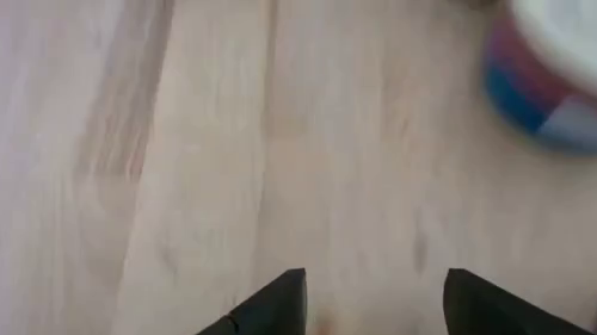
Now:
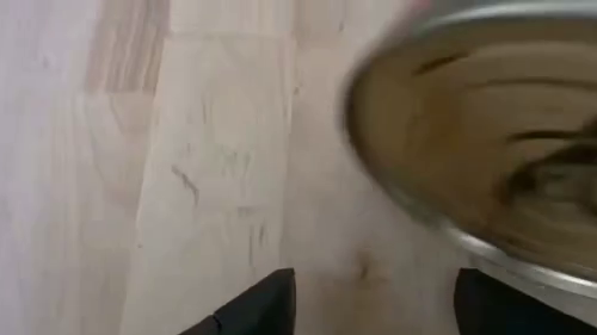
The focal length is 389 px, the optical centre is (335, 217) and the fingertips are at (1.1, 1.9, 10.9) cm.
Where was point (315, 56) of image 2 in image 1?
[280, 145]
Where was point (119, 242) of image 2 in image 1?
[102, 311]
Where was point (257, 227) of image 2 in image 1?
[230, 296]
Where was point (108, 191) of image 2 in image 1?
[92, 266]
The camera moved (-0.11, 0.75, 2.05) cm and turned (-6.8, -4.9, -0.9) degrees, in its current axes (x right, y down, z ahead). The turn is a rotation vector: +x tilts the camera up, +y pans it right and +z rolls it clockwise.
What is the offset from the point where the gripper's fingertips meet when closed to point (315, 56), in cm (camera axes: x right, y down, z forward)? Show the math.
Match in image 1: (280, 145)
Lens distortion: small
Without the rotation = (280, 145) rotated by (6.8, 4.9, 0.9) degrees = (314, 96)
Disparity in y = 96 - 56 = 40 px
Pixels from centre = 96 - 217 = -121 px
Depth = (focal length * move down - pixels from centre * move ahead) / disparity = (389 * 0.75 - (-121) * 2.05) / 40 = (291.75 - (-248.05)) / 40 = 539.8 / 40 = 13.5 cm
Right of the camera = (x - centre x) * depth / focal length = (315 - 335) * 13.5 / 389 = -0.7 cm
Down from the camera = (y - centre y) * depth / focal length = (56 - 217) * 13.5 / 389 = -5.6 cm
From the fingertips = (right, down, depth) - fingertips = (-0.7, -5.6, 13.5) - (1.1, 1.9, 10.9) = (-1.8, -7.5, 2.6) cm
Is that point where the fingertips would close? no
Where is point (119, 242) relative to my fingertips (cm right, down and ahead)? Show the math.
Match in image 1: (102, 311)
Lens distortion: small
Without the rotation = (102, 311) rotated by (6.8, 4.9, 0.9) degrees = (148, 257)
Disparity in x = 148 - 119 = 29 px
Pixels from centre = 148 - 335 = -187 px
Depth = (focal length * move right - pixels from centre * move ahead) / disparity = (389 * (-0.11) - (-187) * 2.05) / 29 = (-42.79 - (-383.35)) / 29 = 340.56 / 29 = 11.7 cm
Right of the camera = (x - centre x) * depth / focal length = (119 - 335) * 11.7 / 389 = -6.5 cm
Down from the camera = (y - centre y) * depth / focal length = (242 - 217) * 11.7 / 389 = 0.8 cm
From the fingertips = (right, down, depth) - fingertips = (-6.5, 0.8, 11.7) - (1.1, 1.9, 10.9) = (-7.6, -1.1, 0.8) cm
Is that point where the fingertips would close? no
